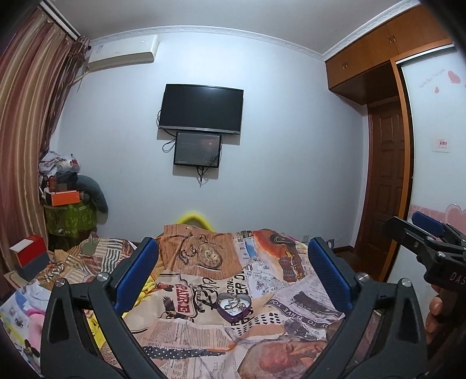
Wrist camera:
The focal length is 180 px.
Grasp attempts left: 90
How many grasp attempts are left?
There are 90 grasp attempts left.
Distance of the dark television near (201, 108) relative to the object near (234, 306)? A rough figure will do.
149 centimetres
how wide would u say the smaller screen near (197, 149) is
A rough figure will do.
39 centimetres
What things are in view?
Screens, air conditioner, curtain, patterned fabric, wooden cabinets, black gripper parts
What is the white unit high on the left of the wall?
It is an air conditioner.
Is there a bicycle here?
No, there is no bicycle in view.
